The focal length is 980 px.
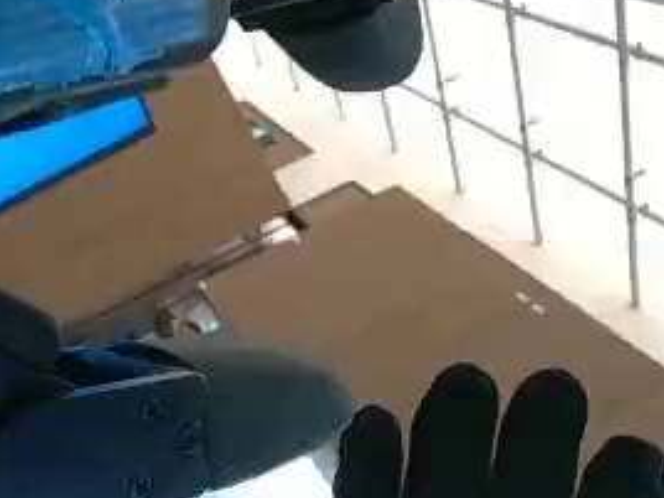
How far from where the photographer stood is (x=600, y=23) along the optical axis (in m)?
3.646

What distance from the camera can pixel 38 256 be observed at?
12.371ft

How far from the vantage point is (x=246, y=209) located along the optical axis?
4.209m

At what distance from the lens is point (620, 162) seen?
3752 mm

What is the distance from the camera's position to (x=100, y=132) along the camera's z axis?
1.495m

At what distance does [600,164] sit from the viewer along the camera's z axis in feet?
12.672

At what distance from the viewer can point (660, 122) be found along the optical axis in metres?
3.553
